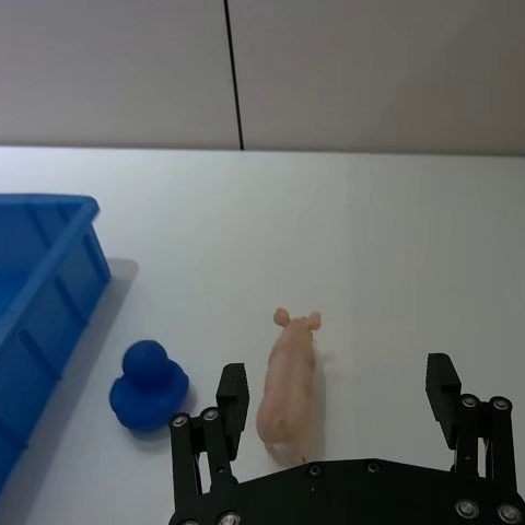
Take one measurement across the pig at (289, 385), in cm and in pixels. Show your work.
Actual size: about 2.8 cm
Opposite edges: (265, 383), (313, 388)
Apparent size = sqrt((313 - 265)^2 + (388 - 383)^2) = 48 px
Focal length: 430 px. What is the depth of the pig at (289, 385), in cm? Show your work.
Depth = focal length * actual size / apparent size = 430 * 2.8 / 48 = 25.1 cm
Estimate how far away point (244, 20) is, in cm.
45.5
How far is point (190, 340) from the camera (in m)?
0.320
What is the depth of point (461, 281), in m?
0.379
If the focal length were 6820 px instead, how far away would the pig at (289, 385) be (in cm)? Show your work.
Depth = focal length * actual size / apparent size = 6820 * 2.8 / 48 = 397.8 cm
